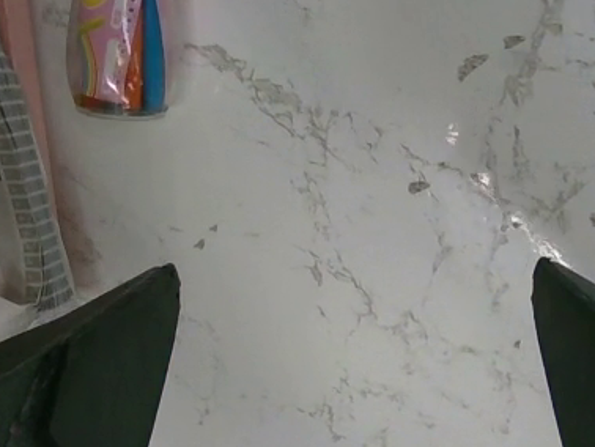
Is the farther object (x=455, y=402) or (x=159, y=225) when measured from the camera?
(x=159, y=225)

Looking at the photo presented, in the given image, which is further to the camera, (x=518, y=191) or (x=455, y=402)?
(x=455, y=402)

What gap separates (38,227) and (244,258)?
0.105 meters

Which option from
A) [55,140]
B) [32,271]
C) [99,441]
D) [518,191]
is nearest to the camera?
[99,441]

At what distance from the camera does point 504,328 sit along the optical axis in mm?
301

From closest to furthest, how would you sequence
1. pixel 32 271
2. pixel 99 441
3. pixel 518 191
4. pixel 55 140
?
pixel 99 441, pixel 518 191, pixel 32 271, pixel 55 140

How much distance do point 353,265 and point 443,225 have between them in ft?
0.169

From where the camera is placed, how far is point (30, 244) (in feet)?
1.083

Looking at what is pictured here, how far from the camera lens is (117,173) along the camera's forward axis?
1.150 feet

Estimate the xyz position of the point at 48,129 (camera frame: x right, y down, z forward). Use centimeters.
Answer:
(-13.8, -5.3, 35.7)

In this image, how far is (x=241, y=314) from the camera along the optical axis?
351 mm

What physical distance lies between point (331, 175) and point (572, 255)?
0.122 metres

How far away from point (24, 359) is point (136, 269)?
27.6 cm

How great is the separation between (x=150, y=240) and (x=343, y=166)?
123 millimetres

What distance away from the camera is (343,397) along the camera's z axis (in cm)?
34.4

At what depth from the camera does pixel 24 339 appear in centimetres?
10.6

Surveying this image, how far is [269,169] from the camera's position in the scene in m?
0.319

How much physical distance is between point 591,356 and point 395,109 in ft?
0.644

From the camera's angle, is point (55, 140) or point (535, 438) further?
point (55, 140)

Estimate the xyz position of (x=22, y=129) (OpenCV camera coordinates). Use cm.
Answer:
(-13.5, -4.7, 31.8)

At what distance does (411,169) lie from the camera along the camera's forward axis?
11.54 inches

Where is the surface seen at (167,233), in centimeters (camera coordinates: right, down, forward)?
(-7.1, 0.5, 35.1)

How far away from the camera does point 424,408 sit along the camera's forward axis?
329mm
